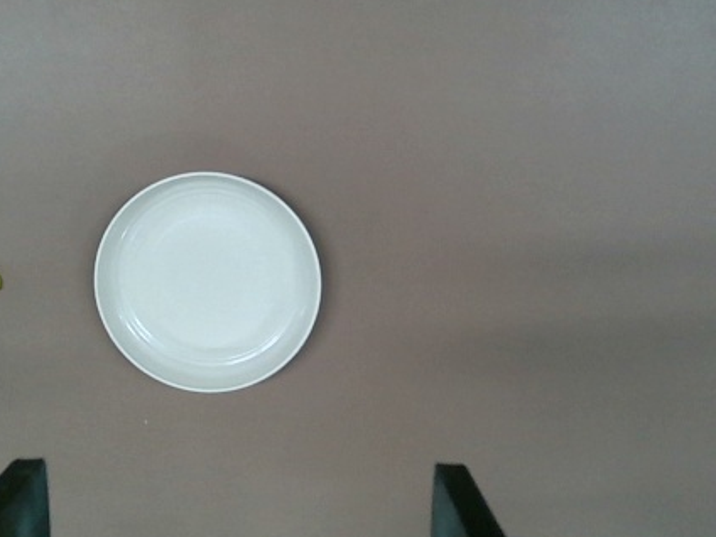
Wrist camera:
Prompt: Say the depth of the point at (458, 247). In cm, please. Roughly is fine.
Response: Approximately 60 cm.

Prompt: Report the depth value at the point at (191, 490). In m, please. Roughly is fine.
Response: I'd say 0.63 m.

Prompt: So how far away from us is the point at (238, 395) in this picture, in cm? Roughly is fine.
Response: Estimated at 62 cm.

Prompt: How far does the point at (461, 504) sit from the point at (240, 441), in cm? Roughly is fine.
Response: Somewhere around 53 cm.

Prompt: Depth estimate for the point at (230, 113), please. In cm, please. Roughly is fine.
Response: Around 56 cm.

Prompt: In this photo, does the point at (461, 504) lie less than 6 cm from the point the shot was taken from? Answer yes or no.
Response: no

